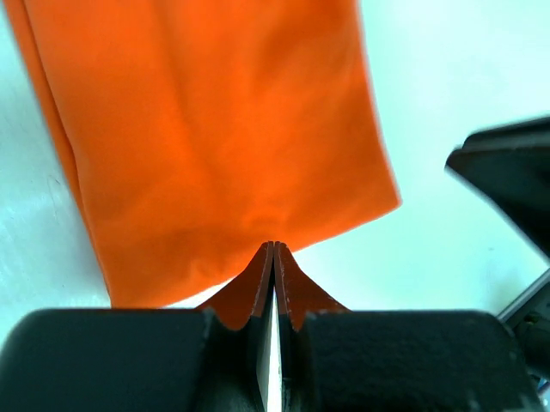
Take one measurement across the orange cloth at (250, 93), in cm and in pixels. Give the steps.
Actual size: about 18.7 cm
Endpoints: (60, 162), (364, 52)
Size in pixels = sqrt((364 - 60)^2 + (162 - 52)^2) = 323 px
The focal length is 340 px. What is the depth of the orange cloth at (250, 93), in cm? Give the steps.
Depth = focal length * actual size / size in pixels = 340 * 18.7 / 323 = 19.7 cm
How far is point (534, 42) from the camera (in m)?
0.340
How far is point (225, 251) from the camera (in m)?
0.191
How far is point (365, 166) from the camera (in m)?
0.224
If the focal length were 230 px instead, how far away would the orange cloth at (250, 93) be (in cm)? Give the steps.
Depth = focal length * actual size / size in pixels = 230 * 18.7 / 323 = 13.3 cm
